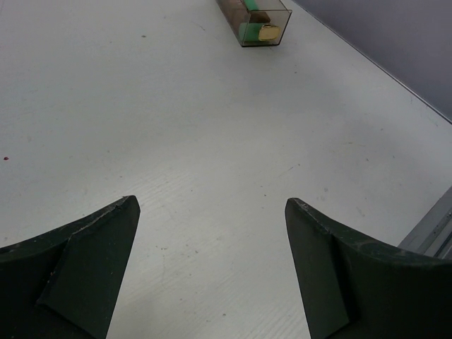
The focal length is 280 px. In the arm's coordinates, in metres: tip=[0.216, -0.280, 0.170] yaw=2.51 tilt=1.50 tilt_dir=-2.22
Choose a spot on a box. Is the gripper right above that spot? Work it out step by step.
Box: pixel (258, 21)
Spot straight below the gripper: (180, 277)
Gap right in the image ≈ 0.090 m
Gap up in the image ≈ 0.409 m
Image right, in the arm's axes = (cos(yaw), sin(yaw)) = (cos(2.51), sin(2.51)) = (-0.807, 0.590)
Image up, in the arm's axes = (-sin(yaw), cos(yaw)) = (-0.590, -0.807)
Move = gap right * image right + gap up * image up = 0.090 * (-0.807, 0.590) + 0.409 * (-0.590, -0.807) = (-0.314, -0.277) m
Goal = tip + move = (0.216, -0.280) + (-0.314, -0.277) = (-0.098, -0.557) m
Length of the move = sqrt((-0.314)^2 + (-0.277)^2) = 0.419 m
Lined up (within 0.02 m)? 0.419 >= 0.02, so no
